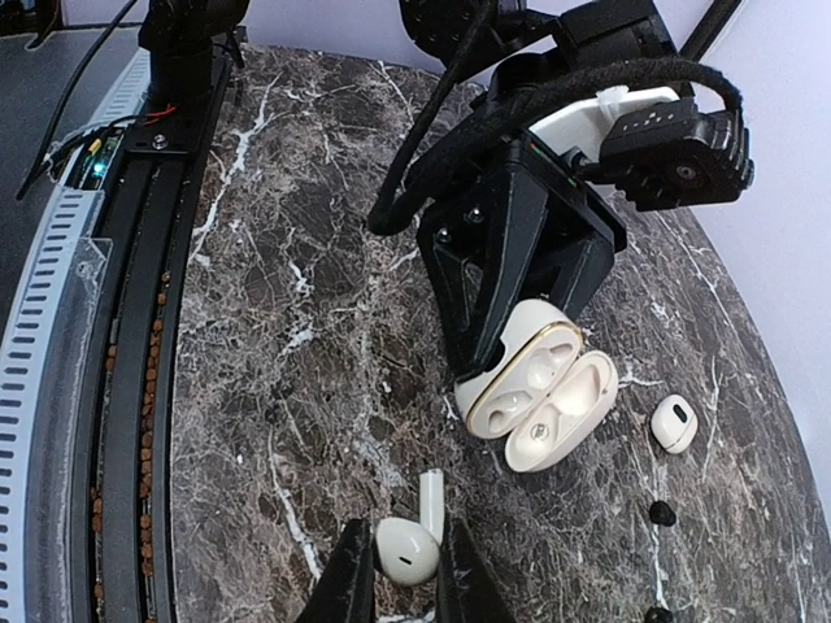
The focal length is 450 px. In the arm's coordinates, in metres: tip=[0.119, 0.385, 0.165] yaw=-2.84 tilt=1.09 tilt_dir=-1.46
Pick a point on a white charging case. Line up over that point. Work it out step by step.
White charging case: pixel (581, 401)
Spot straight below the gripper: (312, 562)
Offset right in the picture ≈ 0.068 m
Offset up in the picture ≈ 0.046 m
Picture right, in the arm's axes = (cos(yaw), sin(yaw)) = (cos(-2.84), sin(-2.84)) = (-0.955, -0.297)
Picture up, in the arm's axes = (-sin(yaw), cos(yaw)) = (0.297, -0.955)
Move = offset right * picture right + offset up * picture up = 0.068 * (-0.955, -0.297) + 0.046 * (0.297, -0.955) = (-0.051, -0.064) m
Goal = tip + move = (0.119, 0.385) + (-0.051, -0.064) = (0.068, 0.321) m
Distance to move = sqrt((-0.051)^2 + (-0.064)^2) = 0.082 m
Already lined up (within 0.02 m)? 0.082 >= 0.02, so no
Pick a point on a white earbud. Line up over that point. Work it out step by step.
White earbud: pixel (408, 545)
Spot straight below the gripper: (312, 562)
Offset right in the picture ≈ -0.004 m
Offset up in the picture ≈ -0.003 m
Picture right, in the arm's axes = (cos(yaw), sin(yaw)) = (cos(-2.84), sin(-2.84)) = (-0.955, -0.297)
Picture up, in the arm's axes = (-sin(yaw), cos(yaw)) = (0.297, -0.955)
Move = offset right * picture right + offset up * picture up = -0.004 * (-0.955, -0.297) + (-0.003) * (0.297, -0.955) = (0.003, 0.004) m
Goal = tip + move = (0.119, 0.385) + (0.003, 0.004) = (0.122, 0.389) m
Distance to move = sqrt(0.003^2 + 0.004^2) = 0.005 m
Already lined up (within 0.02 m)? 0.005 < 0.02, so yes
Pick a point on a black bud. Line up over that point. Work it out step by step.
Black bud: pixel (662, 515)
Spot straight below the gripper: (312, 562)
Offset right in the picture ≈ 0.262 m
Offset up in the picture ≈ 0.019 m
Picture right, in the arm's axes = (cos(yaw), sin(yaw)) = (cos(-2.84), sin(-2.84)) = (-0.955, -0.297)
Picture up, in the arm's axes = (-sin(yaw), cos(yaw)) = (0.297, -0.955)
Move = offset right * picture right + offset up * picture up = 0.262 * (-0.955, -0.297) + 0.019 * (0.297, -0.955) = (-0.245, -0.096) m
Goal = tip + move = (0.119, 0.385) + (-0.245, -0.096) = (-0.126, 0.289) m
Distance to move = sqrt((-0.245)^2 + (-0.096)^2) = 0.263 m
Already lined up (within 0.02 m)? 0.263 >= 0.02, so no
